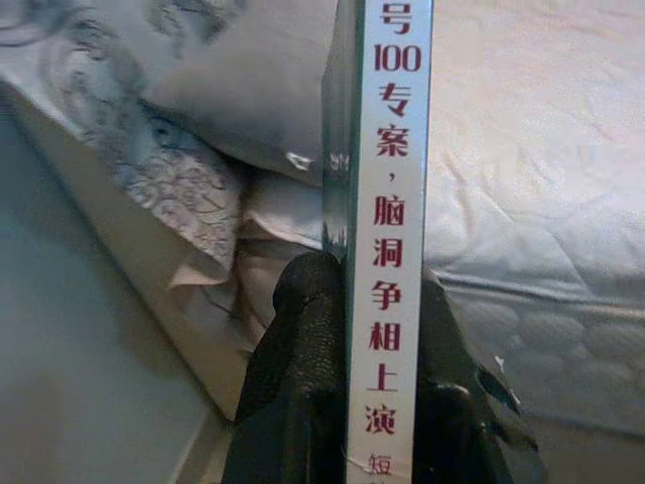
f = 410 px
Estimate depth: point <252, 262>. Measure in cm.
53.0 cm
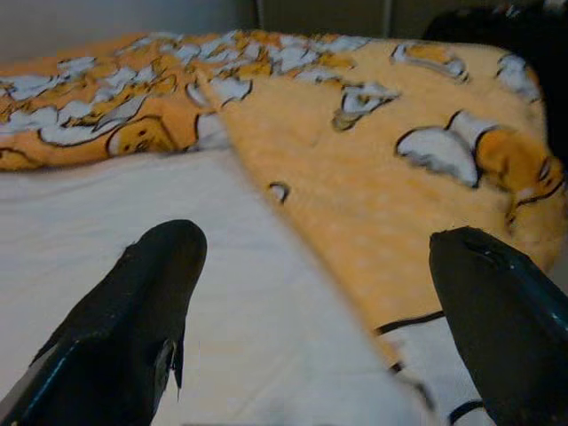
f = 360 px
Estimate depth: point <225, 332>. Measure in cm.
30.6 cm
